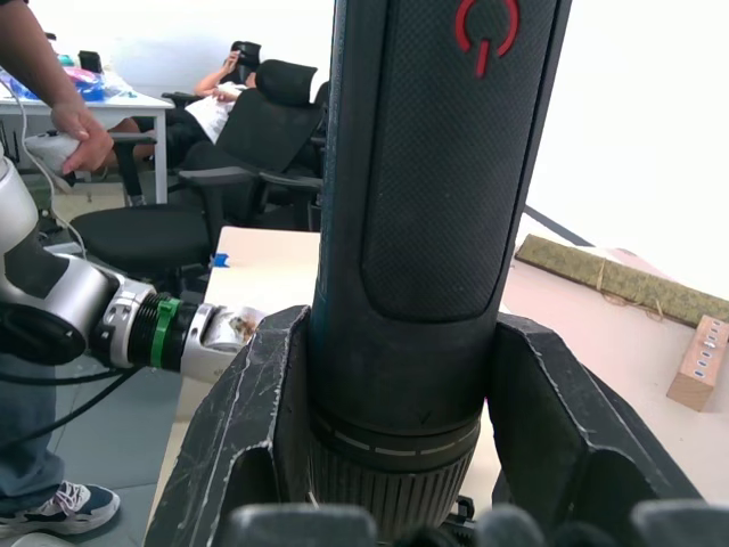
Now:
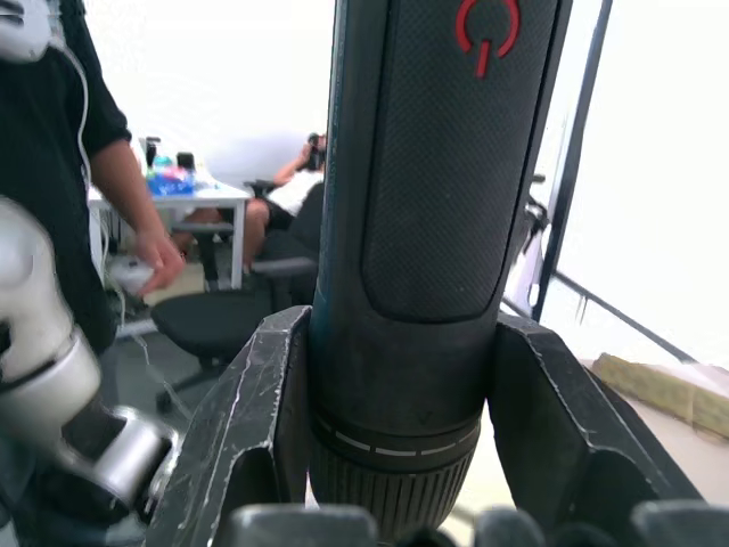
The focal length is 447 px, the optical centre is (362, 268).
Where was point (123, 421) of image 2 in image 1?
[64, 263]
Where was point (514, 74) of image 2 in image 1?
on the gripper
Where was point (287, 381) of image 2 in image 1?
on the gripper
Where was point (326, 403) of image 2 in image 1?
on the gripper
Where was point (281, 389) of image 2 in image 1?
on the gripper
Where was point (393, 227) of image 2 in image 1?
moved
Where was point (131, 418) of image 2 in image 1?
[72, 262]
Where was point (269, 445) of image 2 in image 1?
on the gripper
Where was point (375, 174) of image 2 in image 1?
on the gripper
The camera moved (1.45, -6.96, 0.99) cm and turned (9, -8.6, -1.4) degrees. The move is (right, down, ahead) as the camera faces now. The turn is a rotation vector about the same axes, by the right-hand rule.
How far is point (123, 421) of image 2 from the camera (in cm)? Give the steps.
Same point in image 1: (64, 263)
Lens distortion: small
With the camera's turn undone = (64, 263) rotated by (-9, 8.6, 1.4) degrees = (150, 325)
Parallax in y = 325 - 421 = -96 px
Pixels from centre = 325 - 268 = 57 px
Depth = (focal length * move down - pixels from centre * move ahead) / parallax = (447 * (-6.96) - 57 * 0.99) / (-96) = (-3111.12 - 56.43) / (-96) = -3167.55 / (-96) = 33.0 cm
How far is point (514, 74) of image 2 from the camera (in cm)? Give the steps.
Same point in image 1: it moves with the camera, so can't triangulate
Depth ~ 6.2 cm
